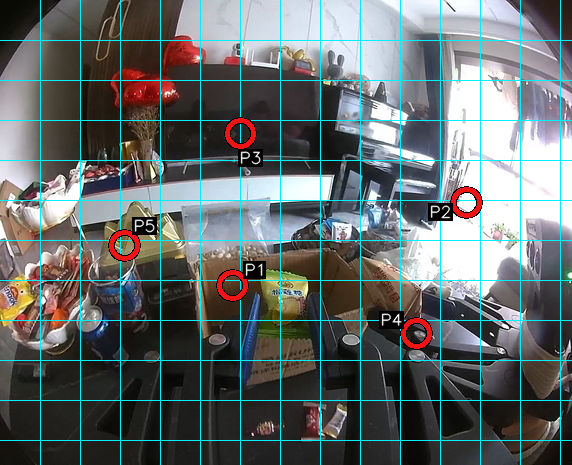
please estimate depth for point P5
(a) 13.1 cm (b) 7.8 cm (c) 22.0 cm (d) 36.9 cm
d
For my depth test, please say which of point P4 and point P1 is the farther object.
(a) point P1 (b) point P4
a
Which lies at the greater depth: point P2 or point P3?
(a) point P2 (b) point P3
a
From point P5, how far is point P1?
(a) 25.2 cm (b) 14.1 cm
a
